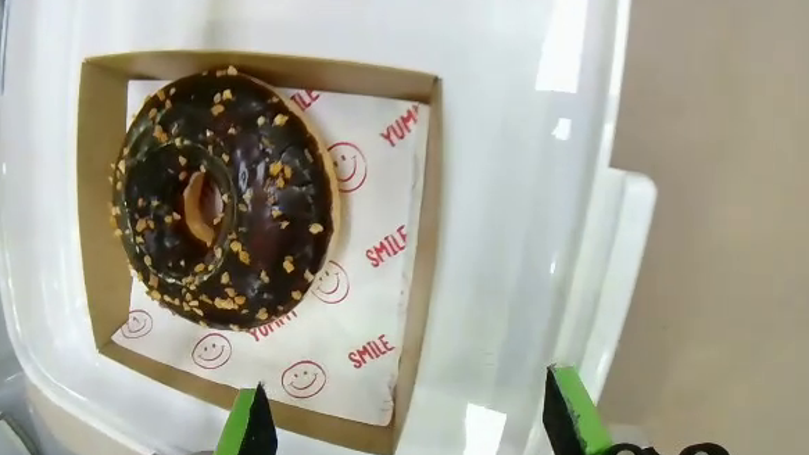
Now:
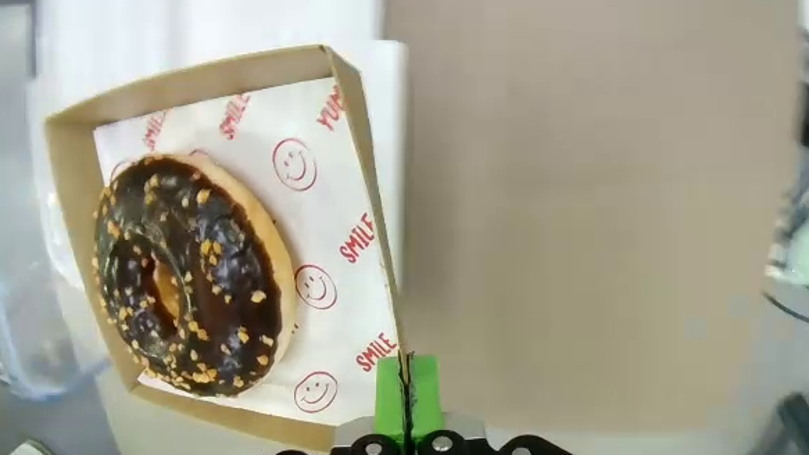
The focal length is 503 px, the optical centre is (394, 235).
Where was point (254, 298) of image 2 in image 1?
moved
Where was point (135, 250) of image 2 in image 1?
moved
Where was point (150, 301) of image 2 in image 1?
moved
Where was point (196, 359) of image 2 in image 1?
moved
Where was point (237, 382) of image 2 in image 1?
moved
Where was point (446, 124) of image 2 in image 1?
[661, 304]
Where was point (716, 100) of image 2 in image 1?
out of view
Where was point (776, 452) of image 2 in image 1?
out of view
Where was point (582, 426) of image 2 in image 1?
out of view
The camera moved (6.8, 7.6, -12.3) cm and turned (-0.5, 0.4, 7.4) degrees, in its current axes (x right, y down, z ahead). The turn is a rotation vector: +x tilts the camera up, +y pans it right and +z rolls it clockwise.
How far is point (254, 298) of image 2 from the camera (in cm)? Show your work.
Same point in image 1: it moved, so can't triangulate
Depth by eye ≈ 14.9 cm
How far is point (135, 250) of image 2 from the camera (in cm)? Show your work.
Same point in image 1: it moved, so can't triangulate
Depth by eye ≈ 15.8 cm
